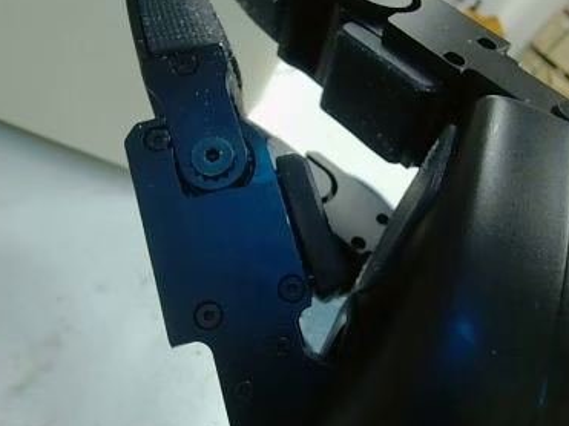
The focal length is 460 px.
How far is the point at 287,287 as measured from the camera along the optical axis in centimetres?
7.3

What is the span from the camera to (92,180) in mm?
256

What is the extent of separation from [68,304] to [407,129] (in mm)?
167

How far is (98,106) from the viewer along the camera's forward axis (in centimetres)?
24.3

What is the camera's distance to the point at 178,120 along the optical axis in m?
0.076

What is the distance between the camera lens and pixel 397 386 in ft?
0.169

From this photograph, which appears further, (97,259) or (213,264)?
(97,259)

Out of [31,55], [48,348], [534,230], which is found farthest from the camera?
[31,55]

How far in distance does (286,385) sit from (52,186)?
20.8cm

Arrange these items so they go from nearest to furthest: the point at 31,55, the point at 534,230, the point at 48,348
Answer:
1. the point at 534,230
2. the point at 48,348
3. the point at 31,55

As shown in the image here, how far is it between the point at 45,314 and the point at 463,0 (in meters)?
4.113

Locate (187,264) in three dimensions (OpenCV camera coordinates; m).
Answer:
(-0.015, 0.008, 0.073)

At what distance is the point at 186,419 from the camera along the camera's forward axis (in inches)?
7.48

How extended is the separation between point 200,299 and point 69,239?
172 millimetres

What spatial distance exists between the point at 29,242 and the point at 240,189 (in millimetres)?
171

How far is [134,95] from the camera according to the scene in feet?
0.791

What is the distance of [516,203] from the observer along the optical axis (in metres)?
0.058

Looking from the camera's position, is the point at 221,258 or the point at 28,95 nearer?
the point at 221,258

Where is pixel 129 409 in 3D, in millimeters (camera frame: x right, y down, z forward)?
(-58, 74, 182)

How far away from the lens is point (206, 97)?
0.253ft

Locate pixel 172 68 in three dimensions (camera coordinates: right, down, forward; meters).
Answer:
(-0.018, -0.024, 0.078)

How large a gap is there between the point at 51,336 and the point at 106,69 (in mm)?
125

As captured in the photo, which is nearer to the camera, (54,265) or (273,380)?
(273,380)
